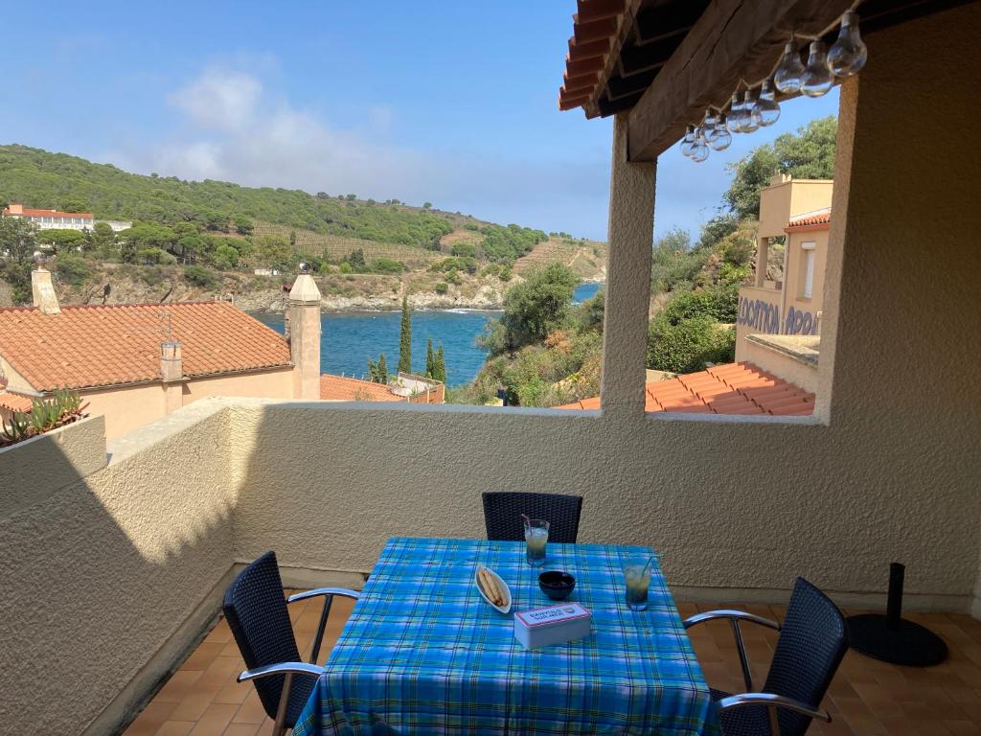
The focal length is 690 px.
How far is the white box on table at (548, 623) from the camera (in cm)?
192.7
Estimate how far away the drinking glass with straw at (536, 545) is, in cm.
246.9
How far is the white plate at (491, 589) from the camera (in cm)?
217.2
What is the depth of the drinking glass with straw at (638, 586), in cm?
215.4
